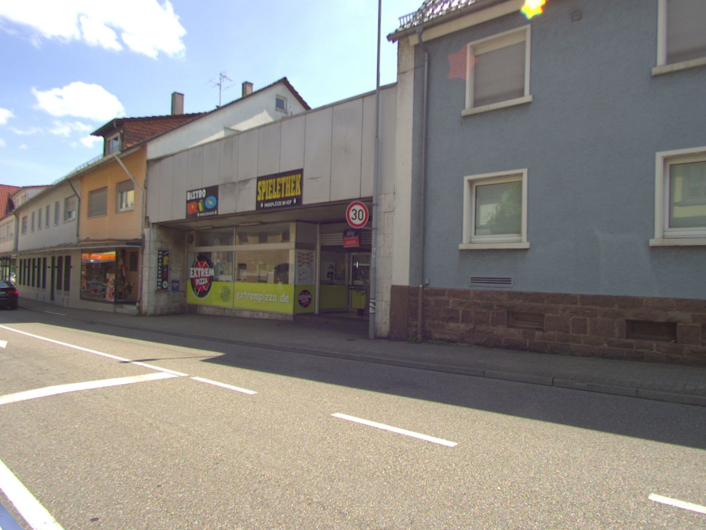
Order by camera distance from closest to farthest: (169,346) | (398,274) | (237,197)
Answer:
(398,274) < (169,346) < (237,197)

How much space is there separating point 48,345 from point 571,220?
11610 millimetres

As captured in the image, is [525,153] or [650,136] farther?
[525,153]

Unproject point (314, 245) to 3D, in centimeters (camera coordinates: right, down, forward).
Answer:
(-127, -62, 1553)

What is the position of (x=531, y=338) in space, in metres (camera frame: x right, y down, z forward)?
(3.29, 1.31, 8.62)

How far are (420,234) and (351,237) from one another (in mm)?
3984

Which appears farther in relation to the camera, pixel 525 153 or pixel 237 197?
pixel 237 197

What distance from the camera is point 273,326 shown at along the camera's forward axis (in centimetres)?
1408

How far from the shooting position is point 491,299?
911cm

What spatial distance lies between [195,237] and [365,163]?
10382mm

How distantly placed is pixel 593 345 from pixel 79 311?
2280cm

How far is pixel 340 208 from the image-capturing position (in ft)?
41.6

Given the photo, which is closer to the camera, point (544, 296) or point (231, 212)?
point (544, 296)

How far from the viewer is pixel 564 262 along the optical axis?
27.3 feet

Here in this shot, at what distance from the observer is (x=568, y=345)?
824 centimetres

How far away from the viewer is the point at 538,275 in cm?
862

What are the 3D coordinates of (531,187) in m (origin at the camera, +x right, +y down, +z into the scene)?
(3.34, -1.41, 8.75)

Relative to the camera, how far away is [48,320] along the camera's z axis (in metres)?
19.3

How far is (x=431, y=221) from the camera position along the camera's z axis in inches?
396

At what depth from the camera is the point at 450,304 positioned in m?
9.67

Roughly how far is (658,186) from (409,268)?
15.8 feet

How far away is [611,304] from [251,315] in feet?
38.0

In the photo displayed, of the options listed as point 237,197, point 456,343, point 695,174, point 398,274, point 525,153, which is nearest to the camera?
point 695,174
